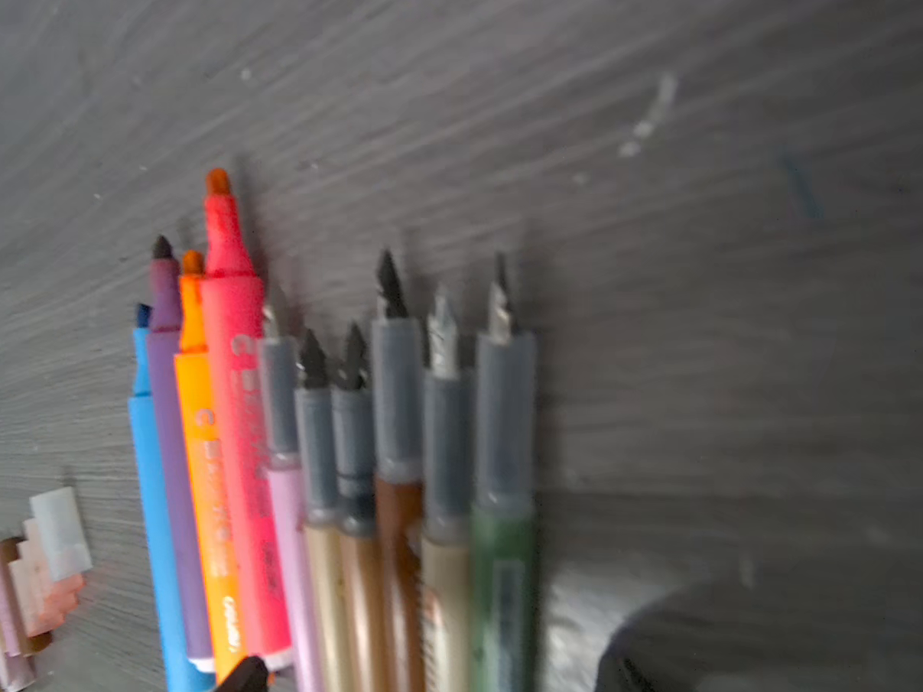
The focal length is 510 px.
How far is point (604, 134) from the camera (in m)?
0.08
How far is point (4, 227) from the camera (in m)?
0.23
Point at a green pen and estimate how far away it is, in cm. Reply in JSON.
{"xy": [502, 518], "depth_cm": 9.4}
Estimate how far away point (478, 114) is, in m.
0.10
